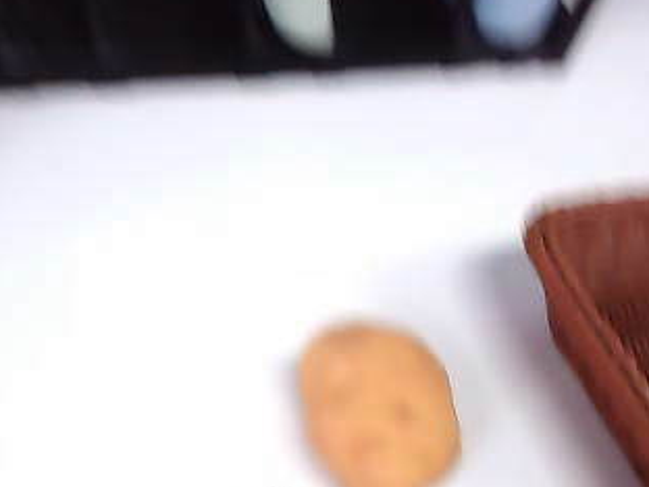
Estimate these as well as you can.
What's the depth of the spot at pixel (x=171, y=425) in this frame (millimeters)? -> 427
Which one is more distant from the lens: the spot at pixel (x=404, y=396) or the spot at pixel (x=595, y=300)? -> spot at pixel (x=595, y=300)
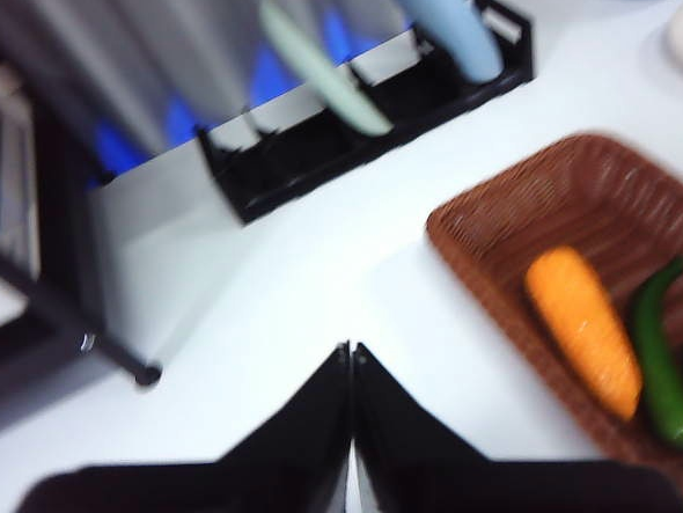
What's the depth of the spot at pixel (x=239, y=456) in this frame (millimeters)? -> 78
Which one is more distant from the lens: the spot at pixel (x=559, y=379) or the spot at pixel (x=474, y=79)? -> spot at pixel (x=474, y=79)
